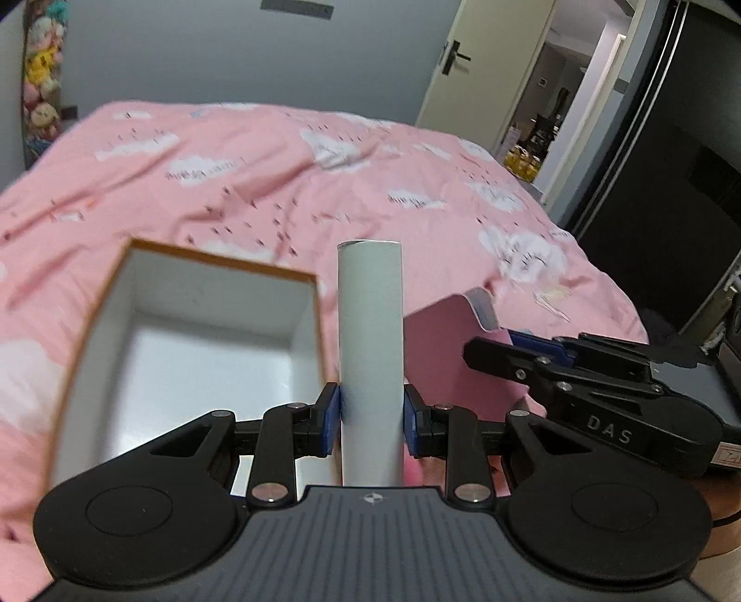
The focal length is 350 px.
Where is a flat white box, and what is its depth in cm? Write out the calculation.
Position in the image: (369, 343)
Endpoints: (339, 364), (403, 362)
Span in the image = sqrt((403 - 339)**2 + (364 - 362)**2) = 64 px
Actual span ~ 2.6 cm
Depth = focal length * actual span / span in the image = 350 * 2.6 / 64 = 14.2 cm
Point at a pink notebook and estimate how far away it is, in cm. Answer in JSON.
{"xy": [459, 352], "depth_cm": 20.3}
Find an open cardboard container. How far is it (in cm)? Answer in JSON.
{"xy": [185, 334], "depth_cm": 37.7}
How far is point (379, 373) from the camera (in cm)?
13.4
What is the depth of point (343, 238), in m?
0.57
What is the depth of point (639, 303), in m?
1.51
